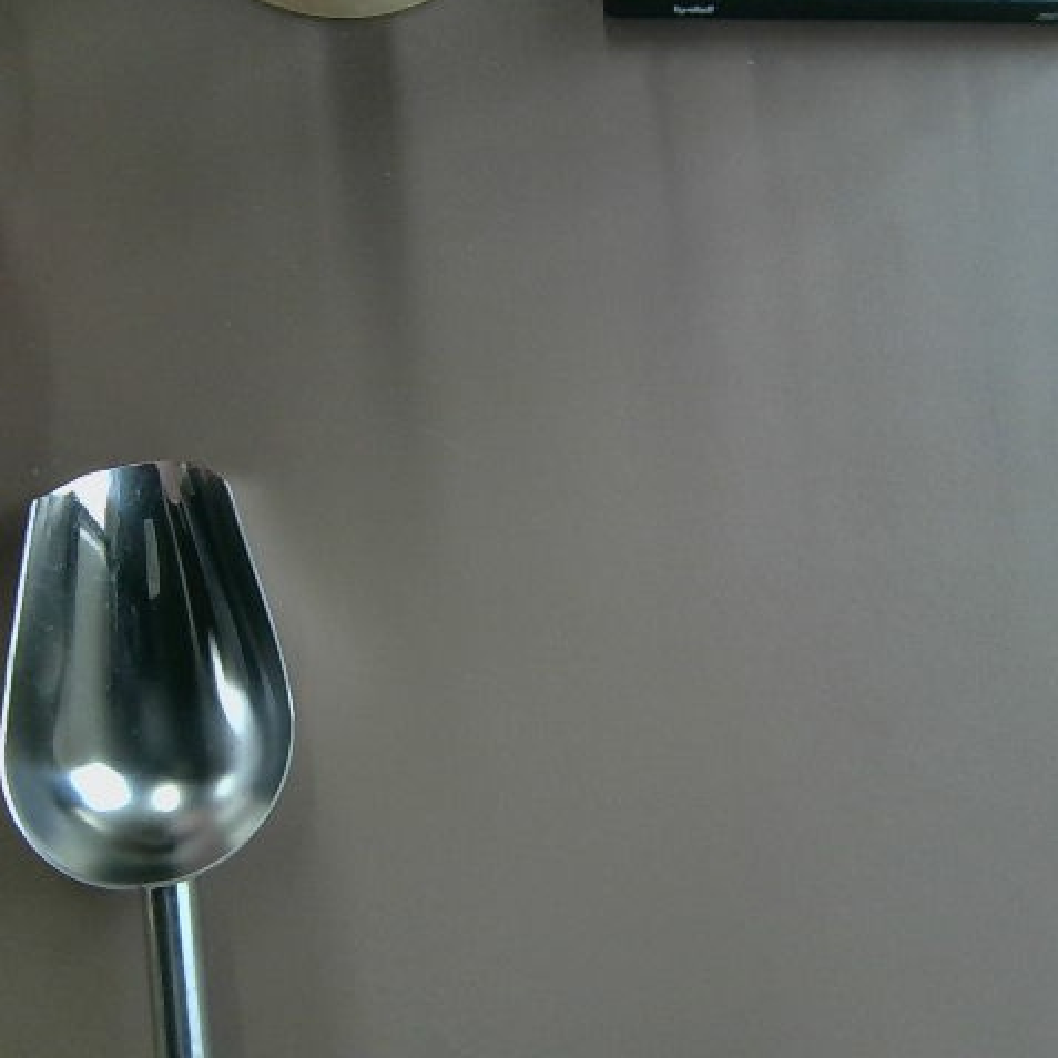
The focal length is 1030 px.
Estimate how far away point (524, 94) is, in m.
0.392
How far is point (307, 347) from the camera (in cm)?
38.5
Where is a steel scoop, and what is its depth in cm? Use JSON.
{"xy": [149, 719], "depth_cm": 35.4}
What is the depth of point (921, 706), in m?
0.398
